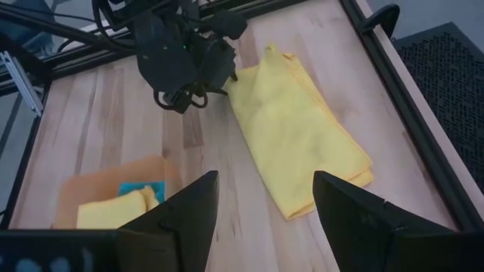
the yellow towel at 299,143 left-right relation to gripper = Right.
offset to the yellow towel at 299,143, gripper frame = Right: 0.081 m, down: 0.093 m and forward: 0.272 m.
